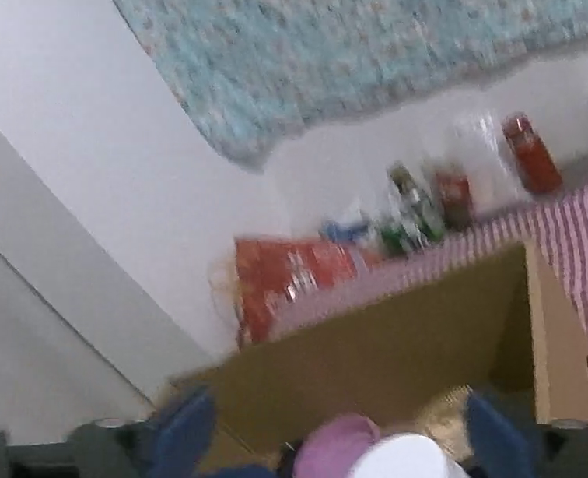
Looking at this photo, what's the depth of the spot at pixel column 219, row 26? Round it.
Around 1.3 m.
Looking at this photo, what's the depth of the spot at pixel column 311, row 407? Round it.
Around 0.4 m.
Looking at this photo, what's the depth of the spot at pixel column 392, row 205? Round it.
Around 1.5 m.
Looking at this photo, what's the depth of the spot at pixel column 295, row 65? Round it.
Around 1.4 m.
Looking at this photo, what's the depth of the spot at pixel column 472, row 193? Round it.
Around 1.4 m.
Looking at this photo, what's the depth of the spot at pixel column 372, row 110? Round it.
Around 1.4 m.
